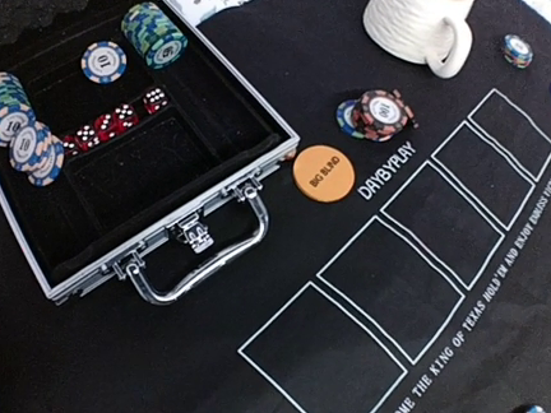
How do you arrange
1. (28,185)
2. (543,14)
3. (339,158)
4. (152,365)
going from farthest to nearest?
(543,14), (339,158), (28,185), (152,365)

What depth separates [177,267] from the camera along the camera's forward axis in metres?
0.287

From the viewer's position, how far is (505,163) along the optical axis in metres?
0.377

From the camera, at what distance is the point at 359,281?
30.3 cm

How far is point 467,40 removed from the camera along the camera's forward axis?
35.0 centimetres

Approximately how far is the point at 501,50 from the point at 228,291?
0.431m

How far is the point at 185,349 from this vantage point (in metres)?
0.266

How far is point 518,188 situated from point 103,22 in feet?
1.327

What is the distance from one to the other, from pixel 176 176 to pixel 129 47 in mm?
139

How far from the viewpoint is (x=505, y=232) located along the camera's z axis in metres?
0.342

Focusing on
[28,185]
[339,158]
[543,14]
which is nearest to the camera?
[28,185]

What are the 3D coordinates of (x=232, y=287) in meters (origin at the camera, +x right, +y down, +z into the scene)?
(-0.029, 0.054, 0.289)

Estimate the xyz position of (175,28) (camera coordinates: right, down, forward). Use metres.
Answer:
(-0.085, -0.149, 0.338)

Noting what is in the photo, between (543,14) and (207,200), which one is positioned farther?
(543,14)

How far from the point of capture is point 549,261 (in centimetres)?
33.5

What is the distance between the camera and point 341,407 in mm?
262

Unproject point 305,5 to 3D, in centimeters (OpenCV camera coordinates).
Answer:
(3.0, -21.5, 43.0)

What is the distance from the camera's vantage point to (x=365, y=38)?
1.380 feet

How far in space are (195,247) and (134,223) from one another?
0.141 ft

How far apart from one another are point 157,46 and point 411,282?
271mm

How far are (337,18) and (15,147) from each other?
0.334m

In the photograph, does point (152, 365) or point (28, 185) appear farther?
point (28, 185)

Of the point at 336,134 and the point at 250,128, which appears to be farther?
the point at 336,134
